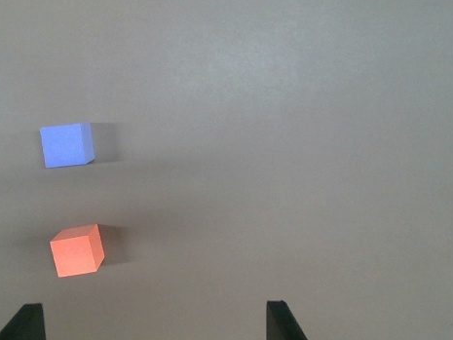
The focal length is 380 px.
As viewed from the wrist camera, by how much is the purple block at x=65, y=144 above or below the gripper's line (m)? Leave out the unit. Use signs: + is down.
-0.053
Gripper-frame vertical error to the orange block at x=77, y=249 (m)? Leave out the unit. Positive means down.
0.109
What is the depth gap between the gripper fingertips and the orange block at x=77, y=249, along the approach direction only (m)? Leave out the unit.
0.407
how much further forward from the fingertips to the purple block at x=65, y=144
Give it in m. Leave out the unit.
0.394
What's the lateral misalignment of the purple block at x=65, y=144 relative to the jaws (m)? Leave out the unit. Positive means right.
-0.153
